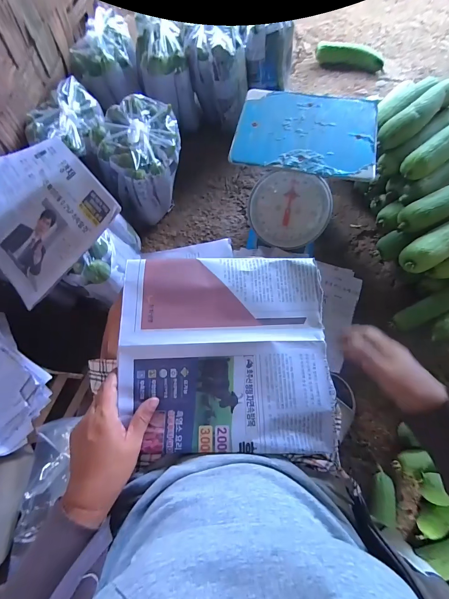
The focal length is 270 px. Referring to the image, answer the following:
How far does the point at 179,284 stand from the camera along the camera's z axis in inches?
14.97

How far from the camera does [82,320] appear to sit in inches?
30.06

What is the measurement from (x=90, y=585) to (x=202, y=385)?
0.194m

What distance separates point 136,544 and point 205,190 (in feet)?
2.884

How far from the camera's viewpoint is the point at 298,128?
60.8 centimetres

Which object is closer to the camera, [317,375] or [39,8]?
[317,375]

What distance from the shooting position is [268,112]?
0.629m

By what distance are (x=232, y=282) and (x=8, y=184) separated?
61.6 centimetres

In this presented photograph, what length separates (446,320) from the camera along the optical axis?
0.659 m

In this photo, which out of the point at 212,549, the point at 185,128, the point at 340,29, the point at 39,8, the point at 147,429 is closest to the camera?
the point at 212,549

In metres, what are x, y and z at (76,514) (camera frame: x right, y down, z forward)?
(-0.143, 0.208, 0.265)

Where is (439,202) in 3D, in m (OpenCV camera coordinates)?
(0.483, -0.219, 0.615)

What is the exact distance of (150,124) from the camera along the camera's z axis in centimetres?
71.6

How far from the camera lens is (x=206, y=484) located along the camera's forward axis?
0.957 ft

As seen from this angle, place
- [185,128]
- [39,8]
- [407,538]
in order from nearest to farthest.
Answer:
[407,538] → [39,8] → [185,128]

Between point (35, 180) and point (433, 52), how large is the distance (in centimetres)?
156.2

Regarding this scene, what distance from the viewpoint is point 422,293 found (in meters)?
0.711

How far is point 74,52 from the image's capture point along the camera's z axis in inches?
32.30

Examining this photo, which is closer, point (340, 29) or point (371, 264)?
point (371, 264)

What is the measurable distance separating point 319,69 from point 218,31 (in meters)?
0.581

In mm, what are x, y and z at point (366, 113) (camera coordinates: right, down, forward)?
(319, -418, 618)

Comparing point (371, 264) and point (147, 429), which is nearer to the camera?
point (147, 429)

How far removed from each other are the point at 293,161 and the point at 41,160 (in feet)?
1.942
